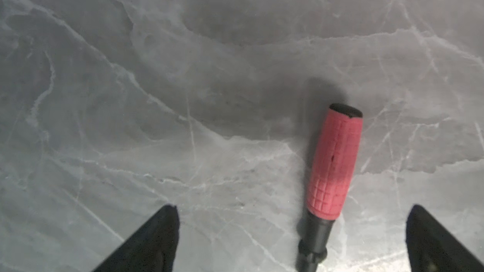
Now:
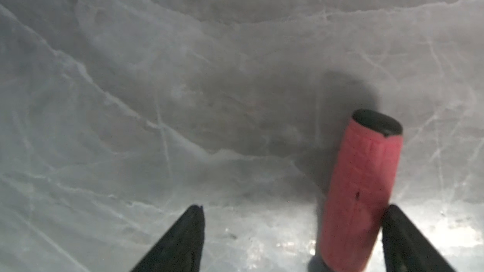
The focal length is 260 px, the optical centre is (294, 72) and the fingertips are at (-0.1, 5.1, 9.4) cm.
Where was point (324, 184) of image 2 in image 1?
[309, 161]
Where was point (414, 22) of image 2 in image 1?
[368, 45]
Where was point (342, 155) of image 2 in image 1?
[322, 135]
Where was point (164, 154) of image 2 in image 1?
[190, 141]
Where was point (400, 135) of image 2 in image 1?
[361, 118]
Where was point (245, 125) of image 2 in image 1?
[252, 117]
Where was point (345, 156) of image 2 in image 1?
[323, 131]
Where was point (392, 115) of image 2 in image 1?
[356, 107]
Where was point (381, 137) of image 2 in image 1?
[347, 118]
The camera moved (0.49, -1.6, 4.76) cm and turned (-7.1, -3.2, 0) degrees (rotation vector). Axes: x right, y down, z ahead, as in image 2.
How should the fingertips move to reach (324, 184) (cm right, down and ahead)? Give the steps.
Same point in image 1: (309, 161)
Lens distortion: small
With the camera's turn undone = (309, 161) rotated by (7.1, 3.2, 0) degrees = (323, 127)
Parallax in y = 127 - 184 = -57 px
Pixels from centre = 127 - 72 = 55 px
Depth = (focal length * move down - pixels from centre * move ahead) / parallax = (260 * (-1.6) - 55 * 4.76) / (-57) = (-416 - 261.8) / (-57) = -677.8 / (-57) = 11.9 cm
Right of the camera: about 1.4 cm
Down from the camera: about 4.8 cm
From the fingertips = (right, down, depth) - fingertips = (1.4, 4.8, 11.9) - (-0.1, 5.1, 9.4) = (1.5, -0.3, 2.5) cm
Is that point where the fingertips would close? no
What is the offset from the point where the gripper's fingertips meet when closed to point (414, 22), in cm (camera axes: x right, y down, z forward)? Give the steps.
Same point in image 1: (368, 45)
Lens distortion: small
With the camera's turn undone = (368, 45) rotated by (7.1, 3.2, 0) degrees = (386, 11)
Parallax in x = 386 - 414 = -28 px
Pixels from centre = 386 - 294 = 92 px
Depth = (focal length * move right - pixels from centre * move ahead) / parallax = (260 * 0.49 - 92 * 4.76) / (-28) = (127.4 - 437.92) / (-28) = -310.52 / (-28) = 11.1 cm
Right of the camera: about 5.2 cm
Down from the camera: about -2.0 cm
From the fingertips = (right, down, depth) - fingertips = (5.2, -2.0, 11.1) - (-0.1, 5.1, 9.4) = (5.3, -7.1, 1.7) cm
Is that point where the fingertips would close? no
